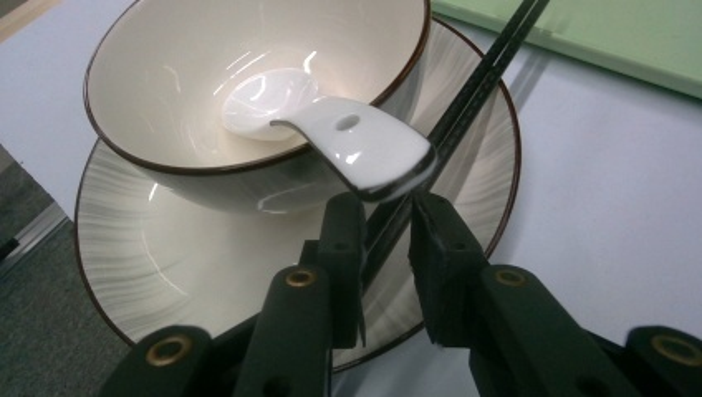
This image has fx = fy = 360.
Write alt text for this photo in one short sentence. A robot gripper reaches over a white bowl with a spoon in it, set on a plate with black chopsticks.
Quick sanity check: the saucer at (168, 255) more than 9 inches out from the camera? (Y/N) N
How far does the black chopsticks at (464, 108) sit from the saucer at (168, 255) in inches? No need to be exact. I'd say 5 inches.
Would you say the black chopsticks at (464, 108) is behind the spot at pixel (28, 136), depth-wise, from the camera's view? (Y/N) N
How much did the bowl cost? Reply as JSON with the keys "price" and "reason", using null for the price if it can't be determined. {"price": null, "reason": "The photo doesn't show what the bowl cost."}
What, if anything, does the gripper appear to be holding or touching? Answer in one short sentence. Its jaws are right at the handle of the white spoon and over the black chopsticks, but I can't tell for sure whether it is gripping either.
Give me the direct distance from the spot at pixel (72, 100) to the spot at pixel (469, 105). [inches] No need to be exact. Close to 10 inches.
